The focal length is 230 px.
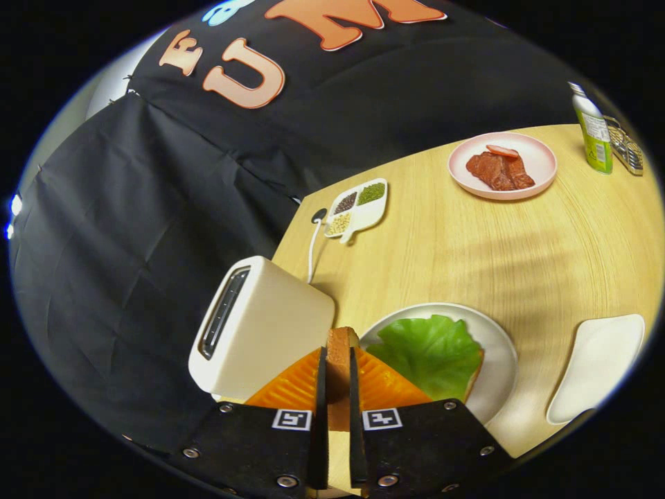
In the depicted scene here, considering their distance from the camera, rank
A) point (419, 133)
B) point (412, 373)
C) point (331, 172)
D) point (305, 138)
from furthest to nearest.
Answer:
1. point (331, 172)
2. point (305, 138)
3. point (419, 133)
4. point (412, 373)

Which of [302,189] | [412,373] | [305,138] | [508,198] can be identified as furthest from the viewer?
[302,189]

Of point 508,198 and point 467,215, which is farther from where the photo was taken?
point 467,215

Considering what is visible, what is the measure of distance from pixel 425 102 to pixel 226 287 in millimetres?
634

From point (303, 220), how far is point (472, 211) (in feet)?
1.577

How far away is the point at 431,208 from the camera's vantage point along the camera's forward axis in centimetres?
36.4

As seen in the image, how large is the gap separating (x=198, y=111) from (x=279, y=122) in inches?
16.36

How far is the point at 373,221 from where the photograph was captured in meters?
0.423

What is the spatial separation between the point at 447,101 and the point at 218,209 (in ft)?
3.110

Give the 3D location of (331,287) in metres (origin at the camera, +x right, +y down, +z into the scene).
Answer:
(-0.002, 0.077, 0.402)

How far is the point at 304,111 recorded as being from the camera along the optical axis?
0.595 metres

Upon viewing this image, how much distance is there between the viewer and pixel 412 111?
46.7cm

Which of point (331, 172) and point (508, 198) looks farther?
point (331, 172)

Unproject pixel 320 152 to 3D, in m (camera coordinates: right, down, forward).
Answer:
(-0.046, -0.404, 0.753)

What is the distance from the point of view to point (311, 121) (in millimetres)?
631

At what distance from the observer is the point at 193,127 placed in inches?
29.11

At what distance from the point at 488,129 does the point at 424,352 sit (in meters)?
0.600

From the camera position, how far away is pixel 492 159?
279 millimetres

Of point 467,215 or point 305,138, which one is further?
point 305,138

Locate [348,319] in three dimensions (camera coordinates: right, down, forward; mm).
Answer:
(23, 122, 329)

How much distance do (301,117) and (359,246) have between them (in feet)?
1.809

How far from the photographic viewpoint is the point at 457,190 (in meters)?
0.346

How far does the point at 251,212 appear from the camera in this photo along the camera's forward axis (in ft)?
3.084
